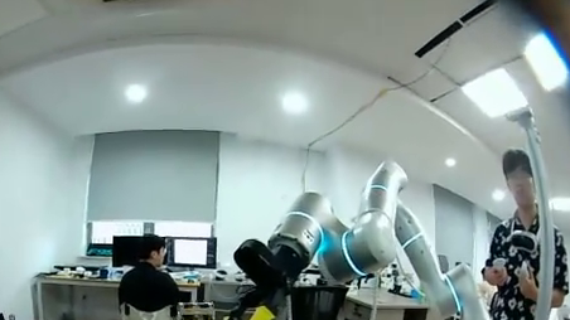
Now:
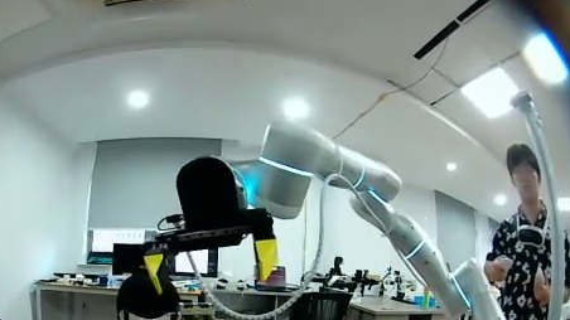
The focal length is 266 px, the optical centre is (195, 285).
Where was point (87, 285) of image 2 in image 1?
[88, 278]
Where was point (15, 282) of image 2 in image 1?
[16, 276]
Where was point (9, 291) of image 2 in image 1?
[10, 285]
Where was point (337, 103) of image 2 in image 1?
[336, 98]
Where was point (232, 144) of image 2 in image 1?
[231, 136]
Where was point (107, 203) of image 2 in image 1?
[106, 195]
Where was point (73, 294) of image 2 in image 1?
[74, 286]
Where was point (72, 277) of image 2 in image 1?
[72, 270]
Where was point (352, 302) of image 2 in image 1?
[348, 295]
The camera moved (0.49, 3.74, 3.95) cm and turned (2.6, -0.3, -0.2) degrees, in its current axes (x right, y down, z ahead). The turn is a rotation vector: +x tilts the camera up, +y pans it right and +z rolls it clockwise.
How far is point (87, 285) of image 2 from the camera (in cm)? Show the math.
In image 1: (88, 278)
Lens distortion: too large to triangulate
Estimated depth ≈ 250.4 cm
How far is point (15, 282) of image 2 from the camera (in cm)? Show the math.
In image 1: (16, 276)
Lens distortion: too large to triangulate
Estimated depth ≈ 217.5 cm
